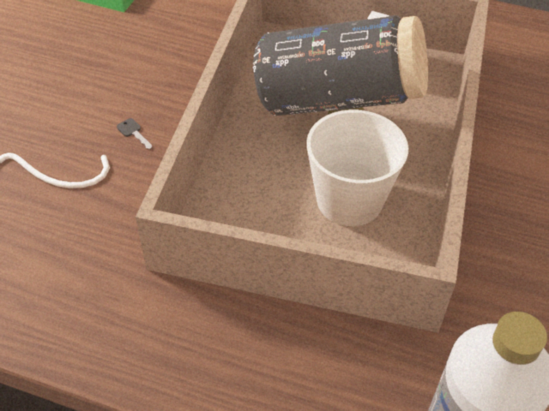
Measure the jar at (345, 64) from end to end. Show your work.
Real size ~ 16.2 cm
Endpoints: (254, 75), (426, 56)
Size in the image = sqrt((426 - 254)**2 + (75 - 56)**2) = 173 px
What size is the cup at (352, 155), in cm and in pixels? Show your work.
Real size ~ 10.4 cm
Endpoints: (323, 214), (374, 113)
Size in the image = sqrt((374 - 323)**2 + (214 - 113)**2) = 113 px
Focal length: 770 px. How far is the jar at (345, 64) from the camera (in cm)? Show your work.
Depth = focal length * real size / size in the image = 770 * 16.2 / 173 = 72.1 cm
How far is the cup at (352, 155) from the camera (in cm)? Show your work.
Depth = focal length * real size / size in the image = 770 * 10.4 / 113 = 70.9 cm
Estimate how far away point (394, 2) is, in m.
0.845
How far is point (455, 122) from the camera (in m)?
0.802
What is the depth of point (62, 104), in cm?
81.9
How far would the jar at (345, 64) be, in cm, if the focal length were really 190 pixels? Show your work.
Depth = focal length * real size / size in the image = 190 * 16.2 / 173 = 17.8 cm
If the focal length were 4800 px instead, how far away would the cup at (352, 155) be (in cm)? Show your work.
Depth = focal length * real size / size in the image = 4800 * 10.4 / 113 = 441.8 cm
